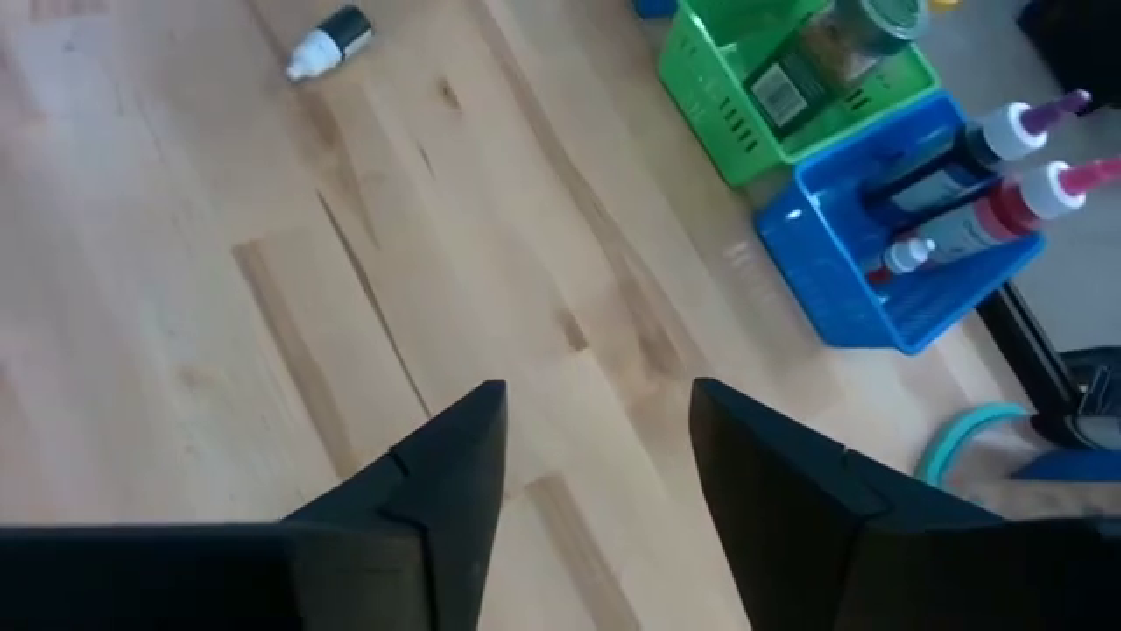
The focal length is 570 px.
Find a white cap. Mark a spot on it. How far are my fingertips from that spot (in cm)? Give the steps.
Where the fingertips would meet: pixel (613, 409), depth ≈ 10.9 cm
White cap: pixel (1009, 139), depth ≈ 29.6 cm
Forward = object depth - fingertip depth = 29.6 - 10.9 = 18.7 cm
Right of the fingertips ≈ 22.7 cm
Down from the fingertips ≈ -10.9 cm
Straight-line distance = sqrt(forward^2 + right^2 + down^2) = sqrt(18.7^2 + 22.7^2 + (-10.9)^2) = 31.4 cm
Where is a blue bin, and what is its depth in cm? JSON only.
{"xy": [818, 230], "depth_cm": 29.5}
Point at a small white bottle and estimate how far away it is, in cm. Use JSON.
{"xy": [340, 35], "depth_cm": 27.9}
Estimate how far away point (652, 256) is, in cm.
31.9
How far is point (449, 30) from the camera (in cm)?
31.7
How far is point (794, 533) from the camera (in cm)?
7.0
